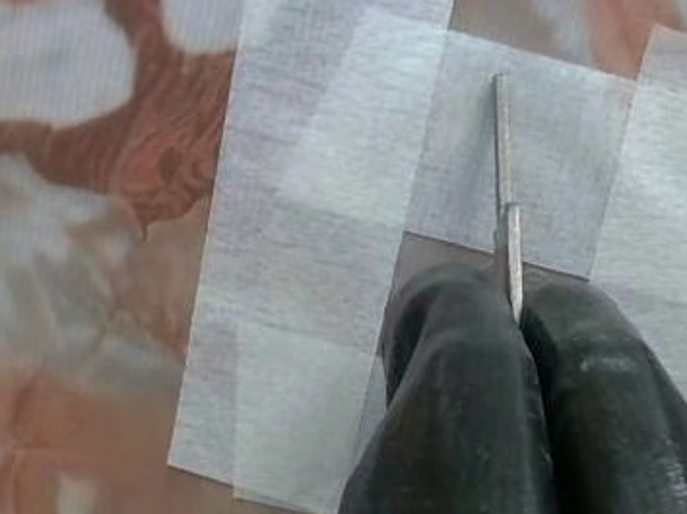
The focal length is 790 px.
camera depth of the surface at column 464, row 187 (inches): 5
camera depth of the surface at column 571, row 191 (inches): 5
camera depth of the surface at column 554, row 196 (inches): 5
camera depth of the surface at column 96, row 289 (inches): 6
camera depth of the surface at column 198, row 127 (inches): 6
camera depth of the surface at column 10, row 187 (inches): 6
